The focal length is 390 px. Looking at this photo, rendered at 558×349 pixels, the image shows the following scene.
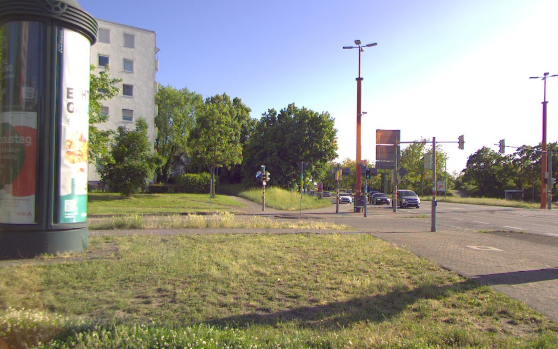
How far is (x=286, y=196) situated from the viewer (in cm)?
4052

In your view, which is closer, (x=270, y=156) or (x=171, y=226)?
(x=171, y=226)

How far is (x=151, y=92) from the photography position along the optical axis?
46.6 metres

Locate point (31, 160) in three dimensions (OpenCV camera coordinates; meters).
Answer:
(-4.31, -0.23, 6.81)

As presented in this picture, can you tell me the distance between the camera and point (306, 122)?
5393 centimetres

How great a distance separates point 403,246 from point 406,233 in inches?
116

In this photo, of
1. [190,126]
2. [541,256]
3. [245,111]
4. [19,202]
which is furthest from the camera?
[245,111]

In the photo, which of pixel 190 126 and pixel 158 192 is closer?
pixel 158 192

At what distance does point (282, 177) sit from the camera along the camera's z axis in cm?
5158

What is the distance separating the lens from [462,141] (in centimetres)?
3446

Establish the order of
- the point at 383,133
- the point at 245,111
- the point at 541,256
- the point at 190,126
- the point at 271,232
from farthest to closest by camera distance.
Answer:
the point at 245,111
the point at 190,126
the point at 383,133
the point at 271,232
the point at 541,256

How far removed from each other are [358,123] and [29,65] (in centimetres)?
2628

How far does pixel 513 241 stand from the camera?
11266mm

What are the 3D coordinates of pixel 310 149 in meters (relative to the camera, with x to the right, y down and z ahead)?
(4.23, -3.19, 53.41)

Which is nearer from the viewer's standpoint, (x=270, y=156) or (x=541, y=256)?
(x=541, y=256)

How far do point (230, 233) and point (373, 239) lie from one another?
3.69 meters

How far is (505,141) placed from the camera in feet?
117

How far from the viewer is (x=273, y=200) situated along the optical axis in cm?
3614

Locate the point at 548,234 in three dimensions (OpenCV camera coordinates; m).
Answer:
(9.09, 1.94, 13.37)

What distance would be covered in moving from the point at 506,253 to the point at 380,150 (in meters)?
24.1

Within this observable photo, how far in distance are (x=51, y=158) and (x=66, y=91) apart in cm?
122

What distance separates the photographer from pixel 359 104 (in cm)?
3093

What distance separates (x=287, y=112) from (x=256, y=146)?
844 cm
